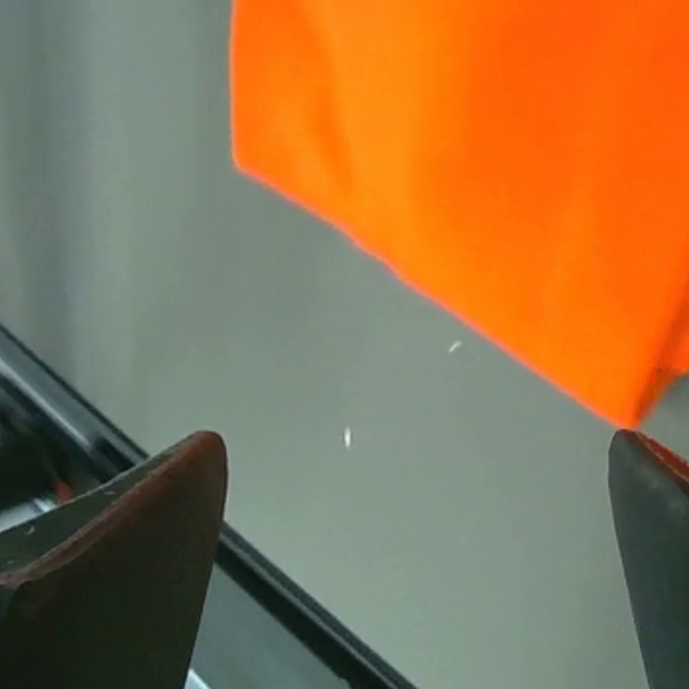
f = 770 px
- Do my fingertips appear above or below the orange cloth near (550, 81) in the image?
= below
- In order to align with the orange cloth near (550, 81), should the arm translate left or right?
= right
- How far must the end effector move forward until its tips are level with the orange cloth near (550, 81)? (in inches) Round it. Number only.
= 5
